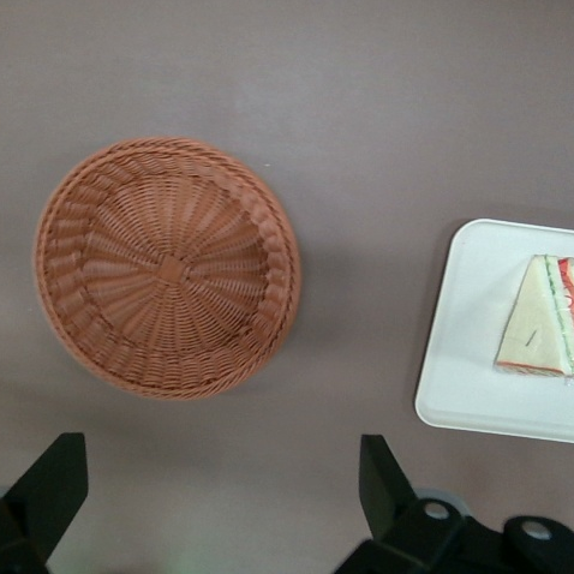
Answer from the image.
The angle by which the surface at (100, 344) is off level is 56°.
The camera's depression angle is 76°.
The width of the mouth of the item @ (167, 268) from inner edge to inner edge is 27.3 cm.
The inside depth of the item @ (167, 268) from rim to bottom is 4.6 cm.
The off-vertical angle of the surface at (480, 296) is 90°.
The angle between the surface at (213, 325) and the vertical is 88°.
